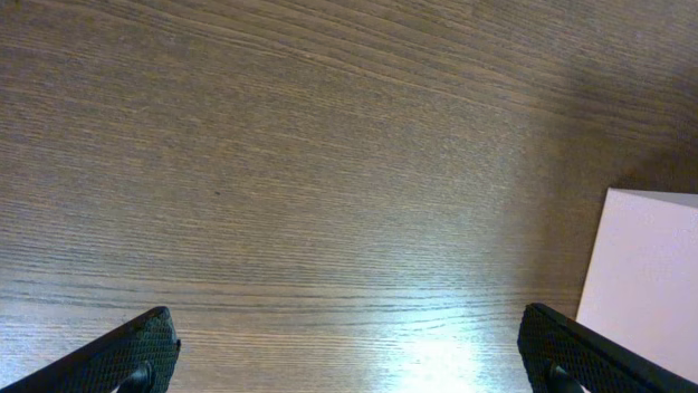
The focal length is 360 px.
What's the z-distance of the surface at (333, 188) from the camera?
23.4 centimeters
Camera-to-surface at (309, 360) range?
25.6 centimeters
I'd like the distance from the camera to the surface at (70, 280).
21.0 centimeters
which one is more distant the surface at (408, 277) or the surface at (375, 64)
the surface at (408, 277)
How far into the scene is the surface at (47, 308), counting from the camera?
21.1 centimeters
